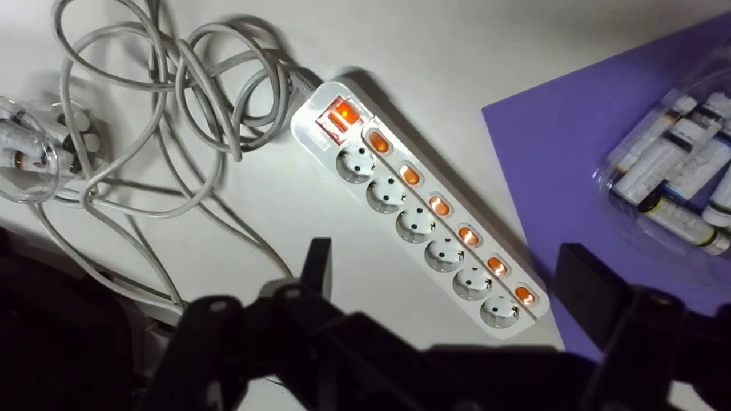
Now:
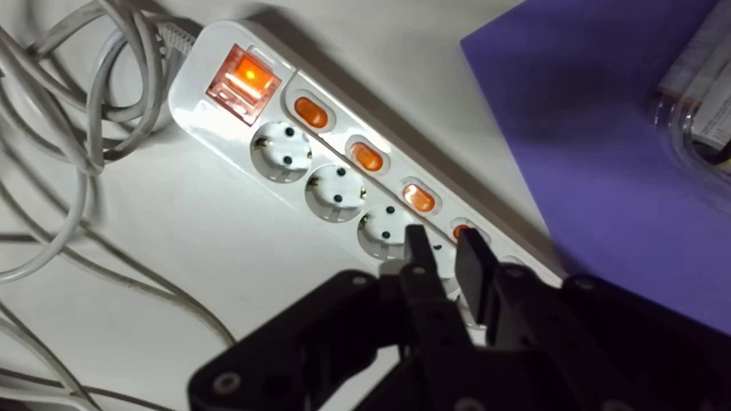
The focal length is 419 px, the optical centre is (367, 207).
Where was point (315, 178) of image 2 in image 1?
[373, 182]
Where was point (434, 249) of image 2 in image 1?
[444, 241]
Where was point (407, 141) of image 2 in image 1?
[438, 166]
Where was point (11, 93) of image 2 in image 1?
[188, 98]
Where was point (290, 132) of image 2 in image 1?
[362, 151]
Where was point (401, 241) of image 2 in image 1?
[423, 232]
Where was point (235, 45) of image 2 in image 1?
[339, 96]
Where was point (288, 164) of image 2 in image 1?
[357, 171]
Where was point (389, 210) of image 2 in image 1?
[419, 210]
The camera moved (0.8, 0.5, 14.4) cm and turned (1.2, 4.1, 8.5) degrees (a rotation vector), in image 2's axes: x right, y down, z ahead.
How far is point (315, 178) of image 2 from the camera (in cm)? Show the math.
Same point in image 1: (373, 182)
Lens distortion: small
Corrected for the turn = (373, 182) rotated by (-1.2, -4.1, -8.5) degrees = (340, 192)
Disparity in x = 340 − 315 = 25 px
Pixels from centre = 340 − 367 = -27 px
Depth = (focal length × move right − pixels from centre × move ahead) ÷ disparity = (419 × 0.8 − (-27) × 14.4) ÷ 25 = (335.2 − (-388.8)) ÷ 25 = 724 ÷ 25 = 29.0 cm
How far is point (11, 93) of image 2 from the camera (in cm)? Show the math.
Same point in image 1: (188, 98)
Lens distortion: small
Corrected for the turn = (188, 98) rotated by (-1.2, -4.1, -8.5) degrees = (138, 134)
Disparity in x = 138 − 11 = 127 px
Pixels from centre = 138 − 367 = -229 px
Depth = (focal length × move right − pixels from centre × move ahead) ÷ disparity = (419 × 0.8 − (-229) × 14.4) ÷ 127 = (335.2 − (-3297.6)) ÷ 127 = 3632.8 ÷ 127 = 28.6 cm
